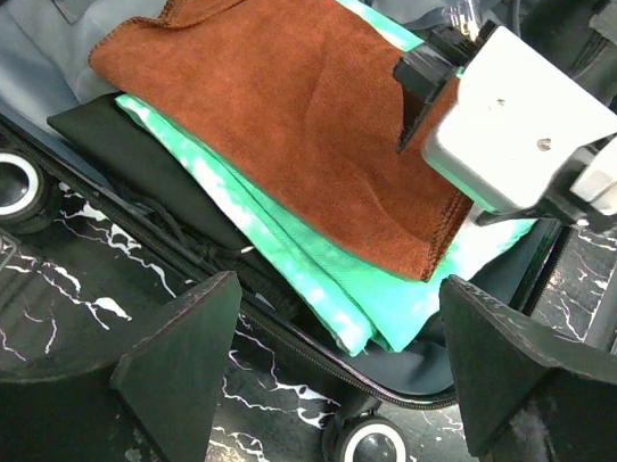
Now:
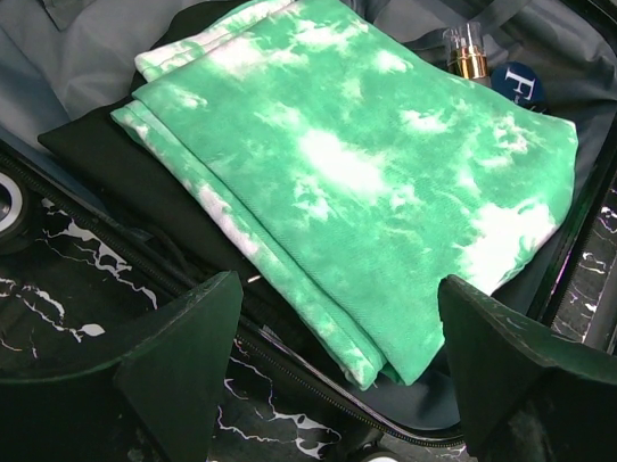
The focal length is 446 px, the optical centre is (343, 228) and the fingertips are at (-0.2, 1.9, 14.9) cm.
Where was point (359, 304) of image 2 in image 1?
[347, 272]
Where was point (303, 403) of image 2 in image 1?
[305, 374]
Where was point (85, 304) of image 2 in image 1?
[99, 279]
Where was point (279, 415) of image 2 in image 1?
[281, 386]
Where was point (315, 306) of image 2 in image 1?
[305, 274]
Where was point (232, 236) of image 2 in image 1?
[226, 209]
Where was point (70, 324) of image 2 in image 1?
[85, 298]
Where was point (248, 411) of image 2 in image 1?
[251, 381]
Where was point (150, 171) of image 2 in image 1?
[151, 150]
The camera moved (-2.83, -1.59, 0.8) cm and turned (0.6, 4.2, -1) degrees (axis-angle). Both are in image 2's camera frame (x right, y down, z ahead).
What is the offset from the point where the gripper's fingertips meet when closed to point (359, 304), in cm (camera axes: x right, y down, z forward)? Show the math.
Match in image 1: (347, 272)
Lens distortion: small
With the camera's turn undone = (347, 272) rotated by (-0.6, -4.2, 1) degrees = (313, 277)
Shift in x = 313 - 359 = -46 px
Pixels from centre = 313 - 343 = -30 px
Depth = (focal length * move right - pixels from centre * move ahead) / shift = (446 * (-2.83) - (-30) * 0.8) / (-46) = (-1262.18 - (-24)) / (-46) = -1238.18 / (-46) = 26.9 cm
Right of the camera = (x - centre x) * depth / focal length = (359 - 343) * 26.9 / 446 = 1.0 cm
Down from the camera = (y - centre y) * depth / focal length = (304 - 228) * 26.9 / 446 = 4.6 cm
From the fingertips = (right, down, depth) - fingertips = (1.0, 4.6, 26.9) - (-0.2, 1.9, 14.9) = (1.2, 2.7, 12.0) cm
Between the fingers? no
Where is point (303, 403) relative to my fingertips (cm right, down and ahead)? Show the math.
Match in image 1: (305, 374)
Lens distortion: small
With the camera's turn undone = (305, 374) rotated by (-0.6, -4.2, 1) degrees = (269, 380)
Shift in x = 269 - 303 = -34 px
Pixels from centre = 269 - 343 = -74 px
Depth = (focal length * move right - pixels from centre * move ahead) / shift = (446 * (-2.83) - (-74) * 0.8) / (-34) = (-1262.18 - (-59.2)) / (-34) = -1202.98 / (-34) = 35.4 cm
Right of the camera ≈ -3.2 cm
Down from the camera ≈ 14.0 cm
From the fingertips = (right, down, depth) - fingertips = (-3.2, 14.0, 35.4) - (-0.2, 1.9, 14.9) = (-3.0, 12.1, 20.5) cm
Between the fingers? no
